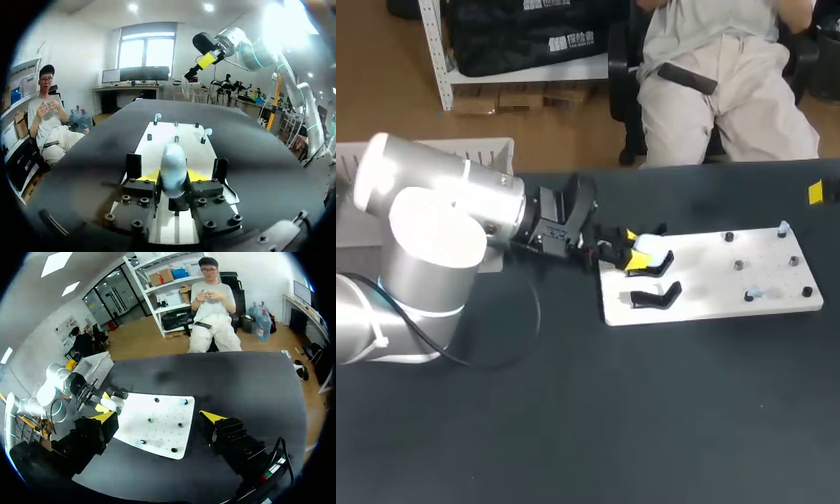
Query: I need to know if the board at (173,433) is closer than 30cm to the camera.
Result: Yes.
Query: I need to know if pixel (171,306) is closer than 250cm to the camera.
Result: Yes.
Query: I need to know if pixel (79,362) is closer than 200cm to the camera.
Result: No.
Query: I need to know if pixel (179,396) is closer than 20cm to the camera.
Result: No.
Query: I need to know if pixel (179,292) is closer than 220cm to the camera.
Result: Yes.
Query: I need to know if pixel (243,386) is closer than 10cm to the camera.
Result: No.
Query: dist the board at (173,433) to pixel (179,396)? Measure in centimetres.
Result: 10.0cm.
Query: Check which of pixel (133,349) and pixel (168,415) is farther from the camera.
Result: Pixel (133,349).
